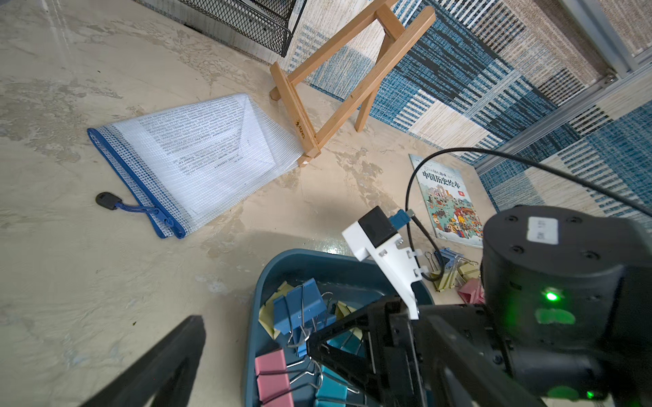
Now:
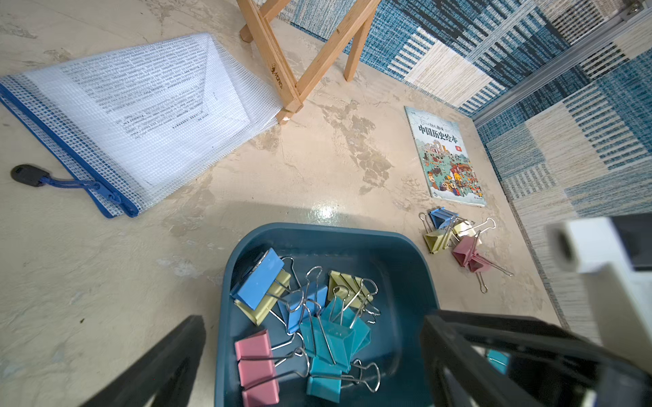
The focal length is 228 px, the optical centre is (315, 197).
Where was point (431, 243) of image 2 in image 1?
[437, 281]
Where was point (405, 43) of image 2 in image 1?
[408, 101]
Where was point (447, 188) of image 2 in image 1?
[452, 230]
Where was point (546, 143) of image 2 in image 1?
[546, 192]
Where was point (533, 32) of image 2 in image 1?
[522, 95]
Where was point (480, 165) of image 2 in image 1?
[483, 210]
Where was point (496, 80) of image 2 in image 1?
[494, 134]
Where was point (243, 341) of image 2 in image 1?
[262, 356]
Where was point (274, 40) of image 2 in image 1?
[299, 100]
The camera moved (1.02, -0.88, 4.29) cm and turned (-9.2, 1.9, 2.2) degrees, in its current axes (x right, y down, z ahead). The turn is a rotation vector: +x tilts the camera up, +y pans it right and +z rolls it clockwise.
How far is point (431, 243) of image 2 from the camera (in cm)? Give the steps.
In image 1: (437, 281)
Lens distortion: small
Without the rotation = (437, 281) rotated by (9.2, -1.9, -2.2) degrees = (425, 236)
Parallax in y = 236 − 243 = -7 px, too small to triangulate
Depth by eye ≈ 39.8 cm
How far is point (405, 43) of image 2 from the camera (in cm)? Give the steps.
In image 1: (408, 101)
Lens distortion: small, but non-square pixels can throw off triangulation
Depth by eye ≈ 55.1 cm
